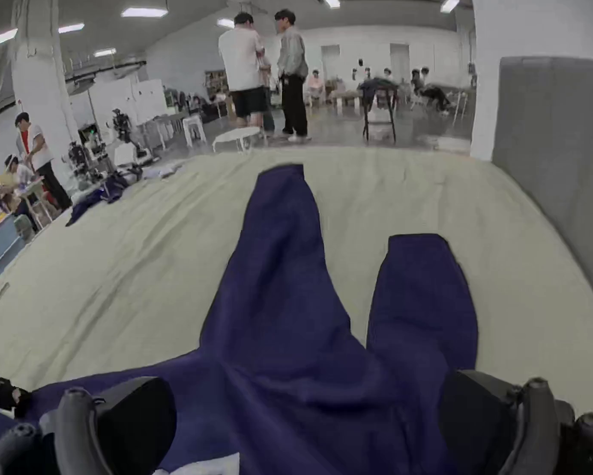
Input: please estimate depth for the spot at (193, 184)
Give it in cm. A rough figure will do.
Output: It's 71 centimeters away.
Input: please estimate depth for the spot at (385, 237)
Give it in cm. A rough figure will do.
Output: It's 37 centimeters away.
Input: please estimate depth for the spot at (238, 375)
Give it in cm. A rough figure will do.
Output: It's 21 centimeters away.
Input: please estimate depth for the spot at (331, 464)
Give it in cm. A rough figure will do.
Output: It's 13 centimeters away.
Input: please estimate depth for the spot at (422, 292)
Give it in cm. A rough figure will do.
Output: It's 26 centimeters away.
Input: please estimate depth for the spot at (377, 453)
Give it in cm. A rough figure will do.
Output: It's 14 centimeters away.
